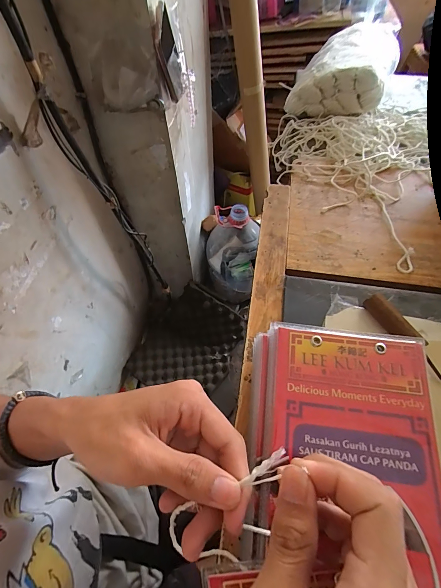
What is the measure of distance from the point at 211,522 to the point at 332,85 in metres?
0.620

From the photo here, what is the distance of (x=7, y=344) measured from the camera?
1.924 ft

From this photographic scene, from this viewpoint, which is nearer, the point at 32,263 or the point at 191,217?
the point at 32,263

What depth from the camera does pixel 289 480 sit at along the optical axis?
14.4 centimetres

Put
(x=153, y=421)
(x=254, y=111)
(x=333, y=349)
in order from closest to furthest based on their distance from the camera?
(x=153, y=421) < (x=333, y=349) < (x=254, y=111)

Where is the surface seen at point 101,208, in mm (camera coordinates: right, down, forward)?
(-329, -235, 818)

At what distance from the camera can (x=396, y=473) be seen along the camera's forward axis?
18.7cm

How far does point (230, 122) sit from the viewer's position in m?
1.170

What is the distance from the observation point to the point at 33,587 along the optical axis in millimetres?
215

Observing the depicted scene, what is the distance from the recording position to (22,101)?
0.502 m

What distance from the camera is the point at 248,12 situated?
40.43 inches

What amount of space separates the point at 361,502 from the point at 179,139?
83.6 centimetres

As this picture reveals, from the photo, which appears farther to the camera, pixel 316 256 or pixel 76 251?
pixel 76 251

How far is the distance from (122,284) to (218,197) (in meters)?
0.663

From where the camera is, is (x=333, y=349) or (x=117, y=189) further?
(x=117, y=189)

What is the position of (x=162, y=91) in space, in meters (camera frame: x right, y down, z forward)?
(-0.123, -0.433, 0.634)

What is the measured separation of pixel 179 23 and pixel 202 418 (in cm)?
86.5

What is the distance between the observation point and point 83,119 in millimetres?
689

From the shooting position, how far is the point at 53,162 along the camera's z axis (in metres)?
0.599

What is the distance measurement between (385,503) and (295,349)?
110mm

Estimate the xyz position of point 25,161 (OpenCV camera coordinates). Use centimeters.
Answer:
(-36.3, -24.7, 55.4)

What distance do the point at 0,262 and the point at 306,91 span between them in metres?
0.626

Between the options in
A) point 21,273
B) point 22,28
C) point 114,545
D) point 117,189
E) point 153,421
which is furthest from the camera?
point 117,189
